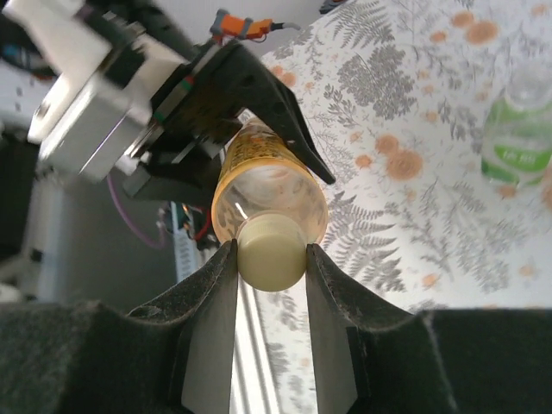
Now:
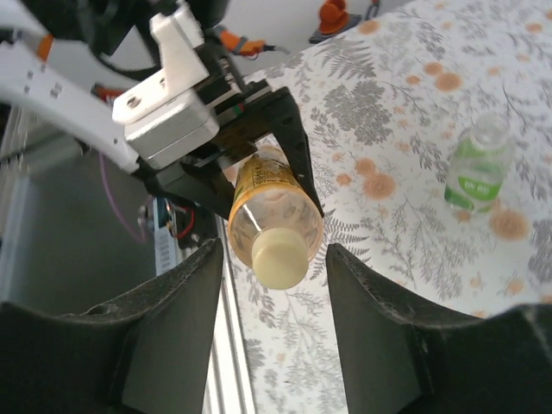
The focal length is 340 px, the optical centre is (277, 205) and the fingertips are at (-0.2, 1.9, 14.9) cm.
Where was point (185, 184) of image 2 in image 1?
[155, 188]
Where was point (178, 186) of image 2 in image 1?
[147, 193]
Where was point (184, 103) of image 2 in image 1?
[89, 94]
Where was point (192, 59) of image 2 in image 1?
[76, 32]
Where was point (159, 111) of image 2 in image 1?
[67, 113]
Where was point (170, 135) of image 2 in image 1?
[91, 138]
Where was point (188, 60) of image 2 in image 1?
[72, 36]
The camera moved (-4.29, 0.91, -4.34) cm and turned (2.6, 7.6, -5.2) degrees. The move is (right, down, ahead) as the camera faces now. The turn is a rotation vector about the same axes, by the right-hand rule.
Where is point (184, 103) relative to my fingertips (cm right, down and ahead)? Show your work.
In image 1: (89, 94)
Lens distortion: small
Corrected for the turn = (89, 94) rotated by (-2.6, -7.6, 5.2) degrees = (40, 82)
Parallax in x = 40 - 184 = -144 px
Pixels from centre = 40 - 277 = -237 px
Depth = (focal length * move right - pixels from centre * move ahead) / parallax = (340 * (-4.29) - (-237) * (-4.34)) / (-144) = (-1458.6 - 1028.58) / (-144) = -2487.18 / (-144) = 17.3 cm
Right of the camera = (x - centre x) * depth / focal length = (184 - 277) * 17.3 / 340 = -4.7 cm
Down from the camera = (y - centre y) * depth / focal length = (103 - 205) * 17.3 / 340 = -5.2 cm
From the fingertips = (right, down, depth) - fingertips = (-4.7, -5.2, 17.3) - (-0.2, 1.9, 14.9) = (-4.5, -7.1, 2.4) cm
Between the fingers? no
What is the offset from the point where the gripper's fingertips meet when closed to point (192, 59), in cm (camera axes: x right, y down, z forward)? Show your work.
In image 1: (76, 32)
Lens distortion: small
Corrected for the turn = (76, 32) rotated by (-2.6, -7.6, 5.2) degrees = (33, 16)
Parallax in x = 33 - 192 = -159 px
Pixels from centre = 33 - 277 = -244 px
Depth = (focal length * move right - pixels from centre * move ahead) / parallax = (340 * (-4.29) - (-244) * (-4.34)) / (-159) = (-1458.6 - 1058.96) / (-159) = -2517.56 / (-159) = 15.8 cm
Right of the camera = (x - centre x) * depth / focal length = (192 - 277) * 15.8 / 340 = -4.0 cm
Down from the camera = (y - centre y) * depth / focal length = (59 - 205) * 15.8 / 340 = -6.8 cm
From the fingertips = (right, down, depth) - fingertips = (-4.0, -6.8, 15.8) - (-0.2, 1.9, 14.9) = (-3.8, -8.7, 0.9) cm
Between the fingers? no
